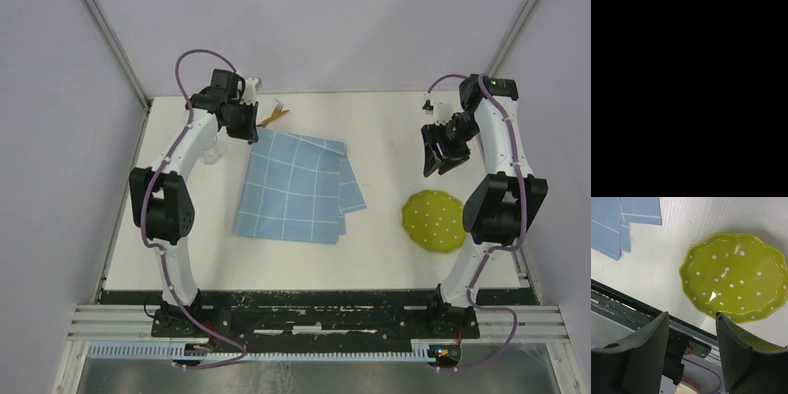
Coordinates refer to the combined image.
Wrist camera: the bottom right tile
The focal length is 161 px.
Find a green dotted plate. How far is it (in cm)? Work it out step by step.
Location: (737, 277)
Endpoints: (686, 255), (786, 300)
Size in pixels = sqrt((786 - 686)**2 + (300 - 255)**2) = 110 px
Real size ~ 18.7 cm
Distance from the camera = focal length * real size / size in pixels = 161 * 18.7 / 110 = 27.4 cm
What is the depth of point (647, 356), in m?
0.078
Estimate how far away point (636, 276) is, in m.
0.383
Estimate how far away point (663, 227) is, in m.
0.283
